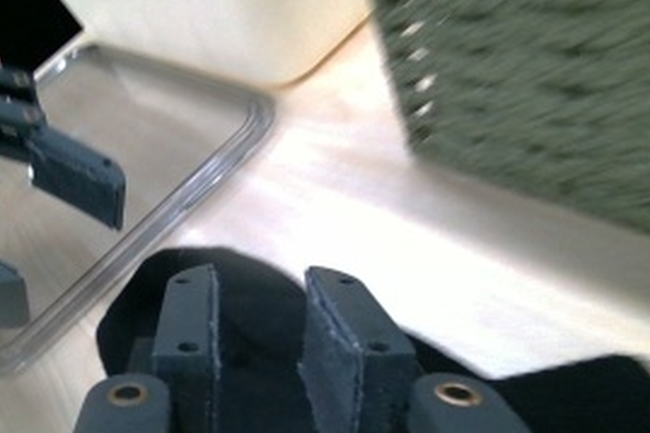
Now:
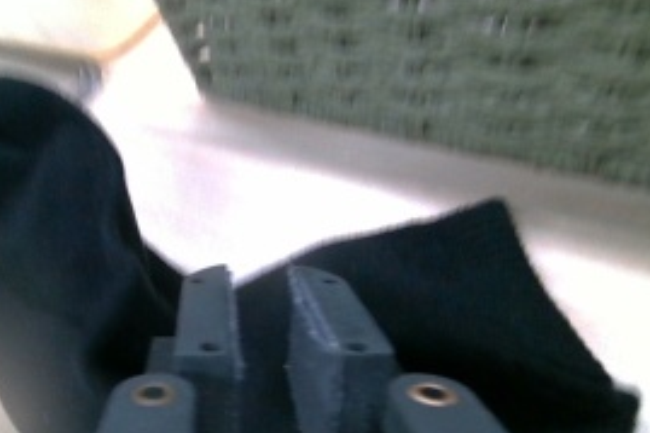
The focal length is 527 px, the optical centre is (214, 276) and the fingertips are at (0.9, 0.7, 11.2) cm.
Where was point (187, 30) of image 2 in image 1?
[411, 83]
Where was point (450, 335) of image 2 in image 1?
out of view
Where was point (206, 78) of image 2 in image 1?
[420, 136]
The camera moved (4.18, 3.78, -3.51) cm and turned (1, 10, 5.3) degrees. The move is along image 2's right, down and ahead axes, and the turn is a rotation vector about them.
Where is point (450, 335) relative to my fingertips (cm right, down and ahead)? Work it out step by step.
Match in image 1: out of view, so can't triangulate
Depth by eye ≈ 11.4 cm
Right of the camera = (x - centre x) × depth / focal length = (450 - 214) × 11.4 / 527 = 5.1 cm
Down from the camera = (y - centre y) × depth / focal length = (335 - 276) × 11.4 / 527 = 1.3 cm
Offset = (right, down, depth) - fingertips = (5.1, 1.3, 11.4) - (0.9, 0.7, 11.2) = (4.2, 0.6, 0.2) cm
Would the fingertips close on that exact spot? maybe
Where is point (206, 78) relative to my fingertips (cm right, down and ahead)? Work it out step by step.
Match in image 1: (420, 136)
Lens distortion: small
Corrected for the turn = (420, 136) rotated by (-1, -10, -5.3) degrees = (307, 139)
Disparity in x = 307 - 206 = 101 px
Pixels from centre = 307 - 214 = 93 px
Depth = (focal length × move right - pixels from centre × move ahead) / disparity = (527 × 4.18 - 93 × (-3.51)) / 101 = (2202.86 - (-326.43)) / 101 = 2529.29 / 101 = 25.0 cm
Right of the camera = (x - centre x) × depth / focal length = (206 - 214) × 25.0 / 527 = -0.4 cm
Down from the camera = (y - centre y) × depth / focal length = (78 - 276) × 25.0 / 527 = -9.4 cm
Offset = (right, down, depth) - fingertips = (-0.4, -9.4, 25.0) - (0.9, 0.7, 11.2) = (-1.3, -10.1, 13.8) cm
Would the fingertips close on that exact spot? no
